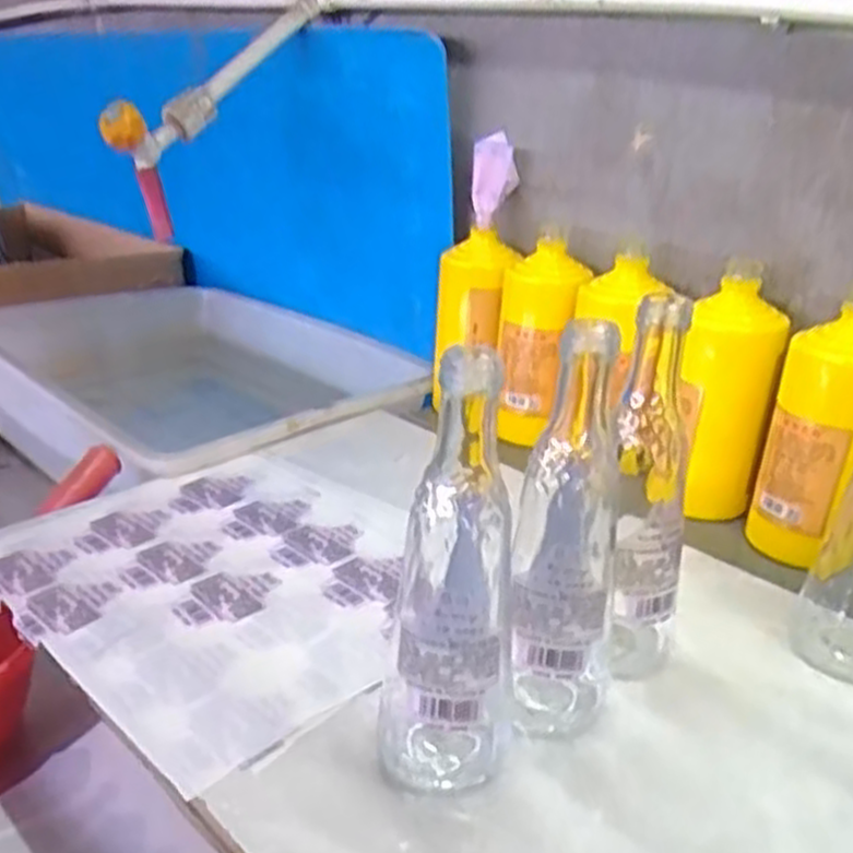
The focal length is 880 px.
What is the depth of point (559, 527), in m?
0.41
